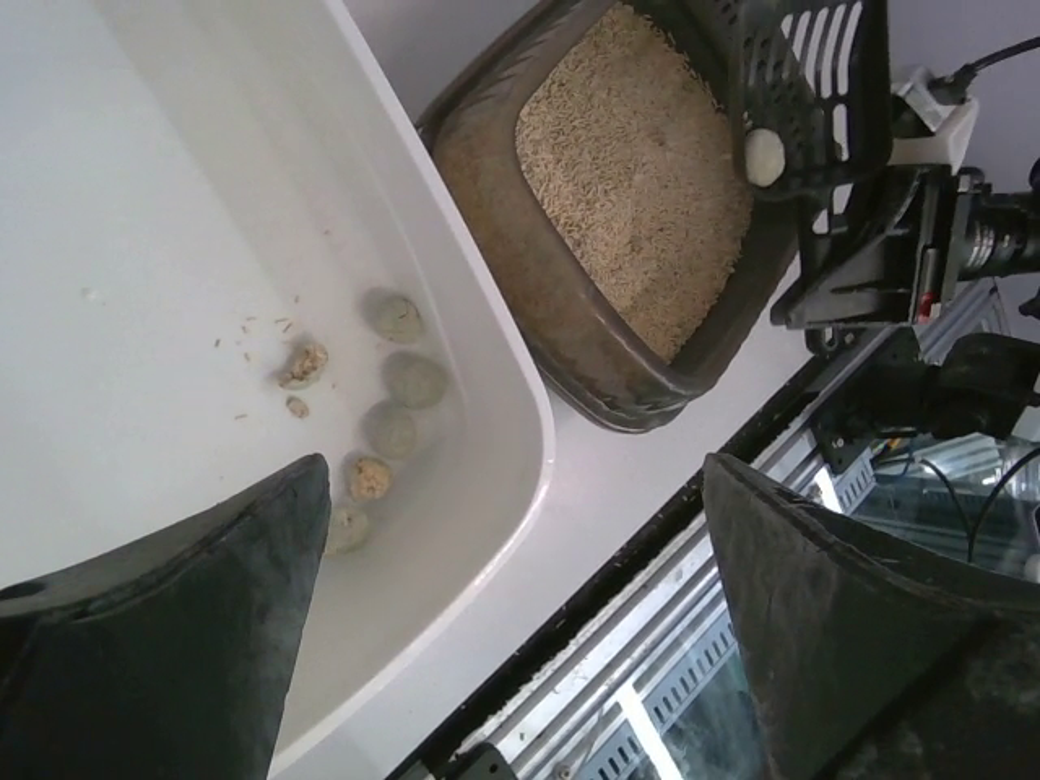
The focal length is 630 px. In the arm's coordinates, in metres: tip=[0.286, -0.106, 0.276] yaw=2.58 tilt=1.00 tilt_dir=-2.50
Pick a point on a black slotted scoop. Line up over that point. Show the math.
Black slotted scoop: at (810, 69)
Spot straight below the gripper: (310, 437)
Gap right in the image ≈ 0.257 m
Gap up in the image ≈ 0.215 m
Image right, in the arm's axes = (cos(yaw), sin(yaw)) = (cos(2.58), sin(2.58)) = (-0.846, 0.533)
Image up, in the arm's axes = (-sin(yaw), cos(yaw)) = (-0.533, -0.846)
Move = gap right × image right + gap up × image up = 0.257 × (-0.846, 0.533) + 0.215 × (-0.533, -0.846) = (-0.332, -0.045) m
Target = tip + move = (0.286, -0.106) + (-0.332, -0.045) = (-0.046, -0.151) m
Length of the move = √((-0.332)² + (-0.045)²) = 0.335 m
Lined up before the move (within 0.02 m)? 0.335 ≥ 0.02, so no
